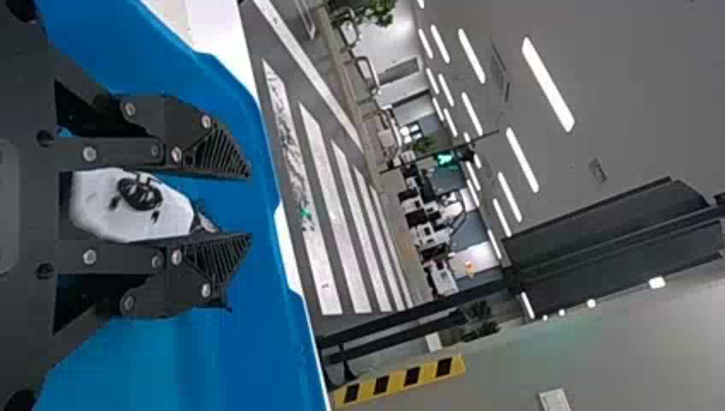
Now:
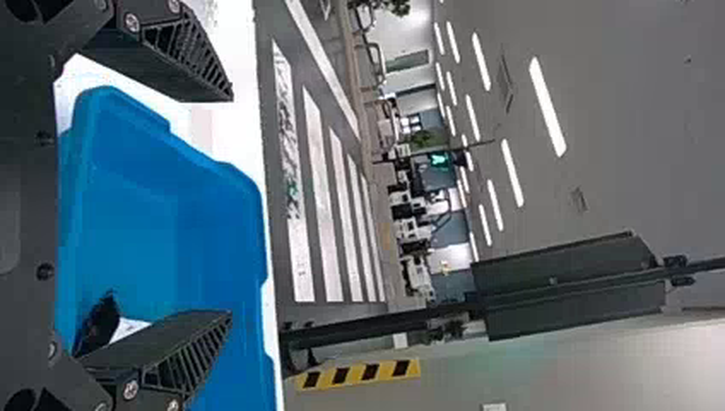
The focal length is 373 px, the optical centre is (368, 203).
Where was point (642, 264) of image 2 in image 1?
[691, 207]
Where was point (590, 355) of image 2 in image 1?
[647, 322]
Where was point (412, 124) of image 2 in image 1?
[413, 132]
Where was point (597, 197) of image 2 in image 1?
[616, 165]
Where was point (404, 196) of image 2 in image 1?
[416, 202]
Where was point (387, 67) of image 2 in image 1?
[379, 79]
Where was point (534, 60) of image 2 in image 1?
[526, 41]
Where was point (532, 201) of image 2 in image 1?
[547, 183]
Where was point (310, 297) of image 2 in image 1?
[337, 309]
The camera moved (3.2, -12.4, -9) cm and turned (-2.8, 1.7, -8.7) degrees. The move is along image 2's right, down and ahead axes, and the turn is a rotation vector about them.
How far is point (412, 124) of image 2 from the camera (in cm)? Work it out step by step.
In image 1: (413, 132)
Lens distortion: small
With the camera's turn undone = (413, 132) rotated by (2.8, -1.7, 8.7) degrees = (414, 120)
Disparity in y = 120 - 124 = -4 px, too small to triangulate
Depth ≈ 836.0 cm
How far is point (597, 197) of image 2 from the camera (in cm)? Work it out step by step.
In image 1: (616, 165)
Lens distortion: small
With the camera's turn undone = (616, 165) rotated by (2.8, -1.7, 8.7) degrees = (605, 184)
Disparity in y = 184 - 197 = -13 px
Pixels from centre = 184 - 203 = -19 px
Depth = (focal length * move down - pixels from centre * move ahead) / disparity = (373 * (-12.4) - (-19) * (-9)) / (-13) = (-4625.2 - 171) / (-13) = -4796.2 / (-13) = 368.9 cm
